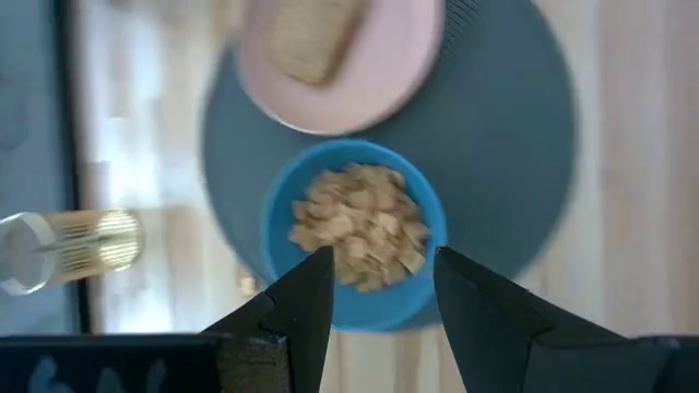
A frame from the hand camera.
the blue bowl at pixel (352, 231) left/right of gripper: Left.
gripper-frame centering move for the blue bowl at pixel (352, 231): 11 mm to the left and 76 mm down.
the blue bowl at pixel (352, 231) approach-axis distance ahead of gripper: 184 mm.
